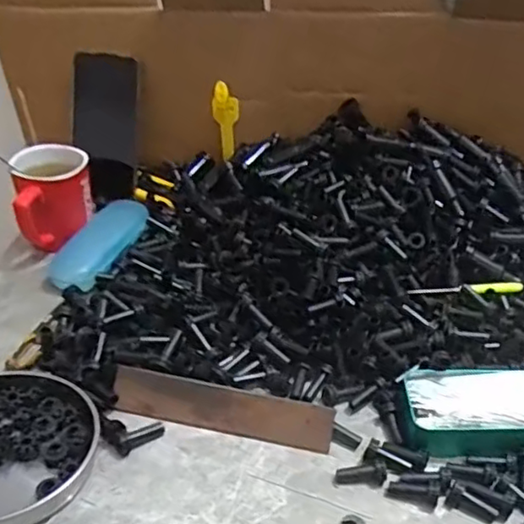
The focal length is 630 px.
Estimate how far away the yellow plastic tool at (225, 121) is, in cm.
76.8
